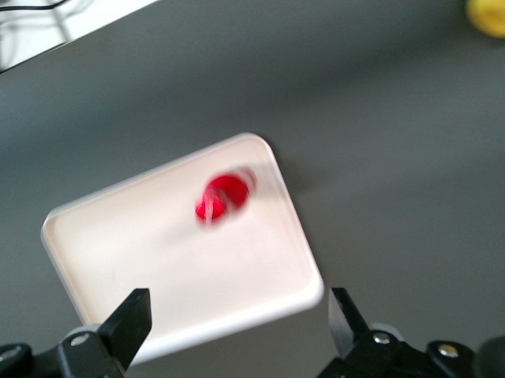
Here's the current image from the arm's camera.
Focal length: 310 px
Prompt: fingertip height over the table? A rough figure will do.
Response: about 30 cm

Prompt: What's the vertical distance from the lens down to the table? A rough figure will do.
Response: about 45 cm

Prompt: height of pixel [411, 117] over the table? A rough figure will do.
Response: about 0 cm

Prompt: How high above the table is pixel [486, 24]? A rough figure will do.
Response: about 2 cm

